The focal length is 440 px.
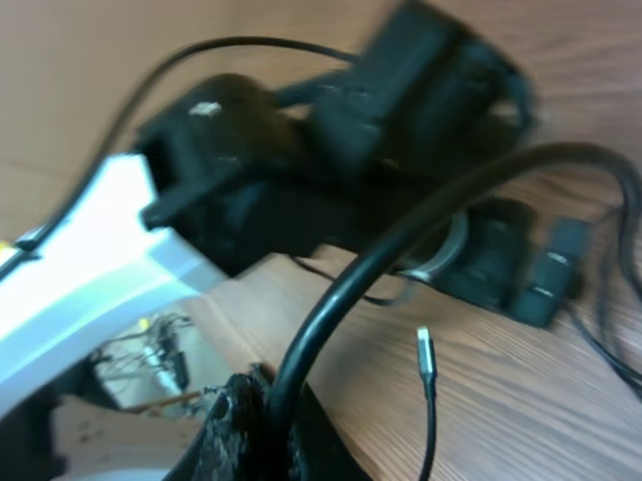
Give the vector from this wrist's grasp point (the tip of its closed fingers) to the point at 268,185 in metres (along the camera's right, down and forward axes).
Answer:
(-0.011, -0.057, 0.077)

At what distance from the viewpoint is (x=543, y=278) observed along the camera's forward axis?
26.2cm

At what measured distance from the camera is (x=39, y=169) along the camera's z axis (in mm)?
724

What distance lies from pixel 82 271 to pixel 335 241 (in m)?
0.117

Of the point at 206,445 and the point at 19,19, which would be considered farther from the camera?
the point at 19,19

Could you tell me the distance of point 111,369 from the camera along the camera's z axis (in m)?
3.294

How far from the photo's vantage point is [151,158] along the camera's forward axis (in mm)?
190

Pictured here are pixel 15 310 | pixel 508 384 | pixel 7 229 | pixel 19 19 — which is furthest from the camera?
pixel 7 229

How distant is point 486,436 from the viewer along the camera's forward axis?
40.8 centimetres

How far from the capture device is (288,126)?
0.194 meters

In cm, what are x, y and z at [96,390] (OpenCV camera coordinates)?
(-100.1, 67.3, 184.1)

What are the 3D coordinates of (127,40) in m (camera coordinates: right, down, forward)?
(-0.338, -0.350, 0.723)

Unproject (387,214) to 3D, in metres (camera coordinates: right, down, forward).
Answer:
(0.034, -0.014, 0.234)

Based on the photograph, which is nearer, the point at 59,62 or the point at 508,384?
the point at 508,384

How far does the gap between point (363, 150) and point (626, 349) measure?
281mm

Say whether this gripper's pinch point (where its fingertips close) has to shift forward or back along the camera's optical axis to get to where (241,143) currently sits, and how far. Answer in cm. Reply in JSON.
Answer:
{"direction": "forward", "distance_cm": 7.6}

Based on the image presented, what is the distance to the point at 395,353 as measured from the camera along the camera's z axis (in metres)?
0.491

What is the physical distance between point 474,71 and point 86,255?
0.184 m

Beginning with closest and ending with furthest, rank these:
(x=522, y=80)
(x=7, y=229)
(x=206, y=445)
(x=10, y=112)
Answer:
(x=206, y=445)
(x=522, y=80)
(x=10, y=112)
(x=7, y=229)

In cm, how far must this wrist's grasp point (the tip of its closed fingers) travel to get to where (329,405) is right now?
48.8

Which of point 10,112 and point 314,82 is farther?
point 10,112

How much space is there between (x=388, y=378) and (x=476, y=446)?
111 millimetres

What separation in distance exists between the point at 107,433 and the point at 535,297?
12.21 inches

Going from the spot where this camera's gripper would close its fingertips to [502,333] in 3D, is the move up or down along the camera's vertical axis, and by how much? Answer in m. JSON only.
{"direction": "down", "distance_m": 0.050}

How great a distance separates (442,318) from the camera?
456 millimetres

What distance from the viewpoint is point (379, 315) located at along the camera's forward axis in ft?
1.691

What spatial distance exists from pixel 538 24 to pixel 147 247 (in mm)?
429
